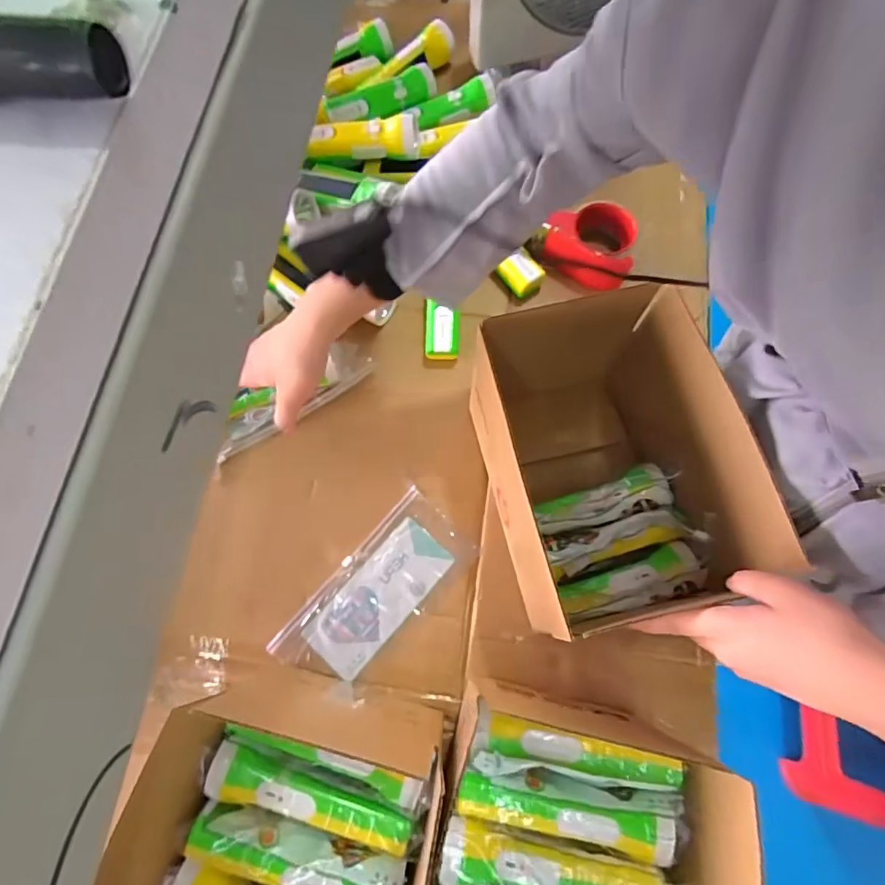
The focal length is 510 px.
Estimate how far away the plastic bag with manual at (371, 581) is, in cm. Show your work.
Opposite edges: (428, 499), (279, 661)
Real span ≈ 23.9 cm
Apparent span = √((428 - 279)² + (661 - 499)²) = 220 px
Depth = focal length × real span / apparent span = 510 × 23.9 / 220 = 55.4 cm
